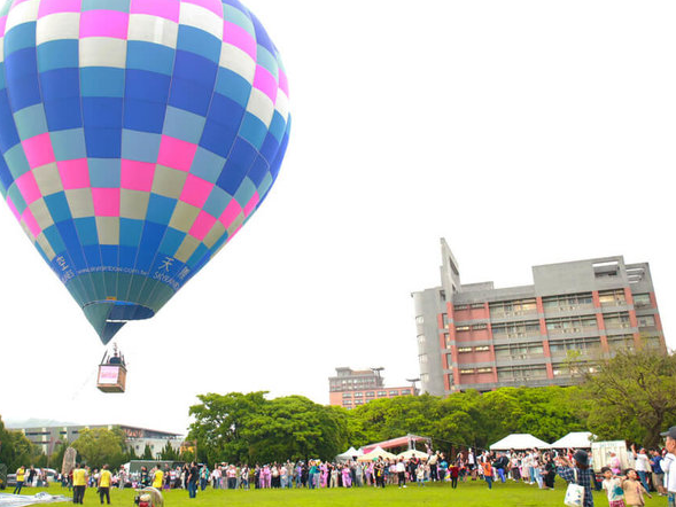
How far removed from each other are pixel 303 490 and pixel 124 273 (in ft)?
55.1

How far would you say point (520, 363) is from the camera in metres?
81.3

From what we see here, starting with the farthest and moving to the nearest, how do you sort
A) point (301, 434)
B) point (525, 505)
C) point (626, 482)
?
point (301, 434) → point (525, 505) → point (626, 482)

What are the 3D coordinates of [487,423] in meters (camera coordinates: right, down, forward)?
(14.65, 16.86, 58.73)

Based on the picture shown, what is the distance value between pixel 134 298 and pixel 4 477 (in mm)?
23157

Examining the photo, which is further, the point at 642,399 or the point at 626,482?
the point at 642,399

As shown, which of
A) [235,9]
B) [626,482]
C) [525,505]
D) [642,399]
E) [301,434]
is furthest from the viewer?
[301,434]

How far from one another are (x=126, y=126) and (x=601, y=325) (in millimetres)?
77173

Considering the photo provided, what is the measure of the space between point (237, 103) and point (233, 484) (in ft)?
80.4

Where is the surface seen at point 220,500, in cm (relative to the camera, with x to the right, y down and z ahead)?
(-437, 916, 2129)

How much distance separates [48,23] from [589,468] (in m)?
18.1

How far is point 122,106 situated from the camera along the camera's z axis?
54.6 ft

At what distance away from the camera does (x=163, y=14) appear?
1740 centimetres

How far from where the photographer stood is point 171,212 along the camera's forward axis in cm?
1756

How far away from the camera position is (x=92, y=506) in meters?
18.6

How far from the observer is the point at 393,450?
54193 mm

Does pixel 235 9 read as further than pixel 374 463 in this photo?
No

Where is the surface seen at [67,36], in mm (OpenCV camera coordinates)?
(-8203, -6585, 16669)

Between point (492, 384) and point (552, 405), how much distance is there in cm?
2103

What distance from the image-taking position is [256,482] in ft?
119

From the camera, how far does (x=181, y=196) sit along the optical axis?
57.7 ft

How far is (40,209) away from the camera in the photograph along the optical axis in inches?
676
